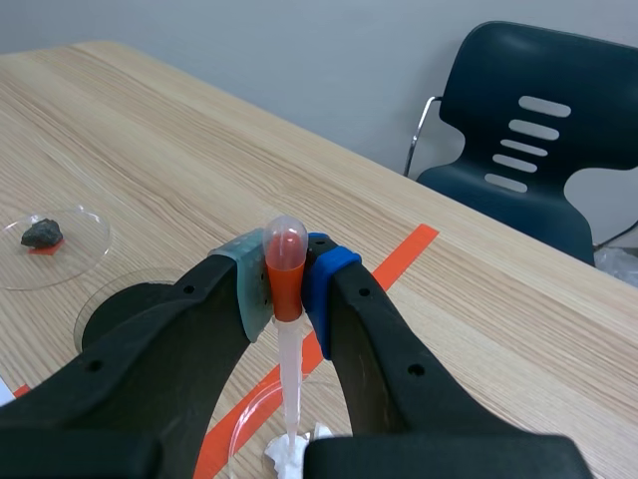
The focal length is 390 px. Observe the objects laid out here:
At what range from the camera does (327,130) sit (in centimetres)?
106.9

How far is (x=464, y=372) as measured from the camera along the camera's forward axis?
273 millimetres

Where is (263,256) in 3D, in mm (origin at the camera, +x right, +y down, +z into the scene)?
(-17, 5, 108)

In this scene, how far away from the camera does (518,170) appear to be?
3.316ft

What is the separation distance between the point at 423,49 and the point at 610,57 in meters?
0.379

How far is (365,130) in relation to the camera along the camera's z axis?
41.50 inches

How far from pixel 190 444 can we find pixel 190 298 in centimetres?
3.0

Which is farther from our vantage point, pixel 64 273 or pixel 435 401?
pixel 64 273

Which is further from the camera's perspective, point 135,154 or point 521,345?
point 135,154

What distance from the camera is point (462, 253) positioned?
0.366 m

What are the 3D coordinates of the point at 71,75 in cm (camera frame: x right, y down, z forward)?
(-37.1, -23.7, 56.2)

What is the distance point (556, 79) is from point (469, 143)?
0.778 feet

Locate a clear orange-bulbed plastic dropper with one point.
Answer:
[287, 359]

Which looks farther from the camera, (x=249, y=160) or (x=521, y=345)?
(x=249, y=160)

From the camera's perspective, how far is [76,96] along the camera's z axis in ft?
1.691

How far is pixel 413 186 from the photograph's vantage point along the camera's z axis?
443mm

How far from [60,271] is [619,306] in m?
0.466

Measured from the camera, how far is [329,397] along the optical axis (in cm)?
24.8
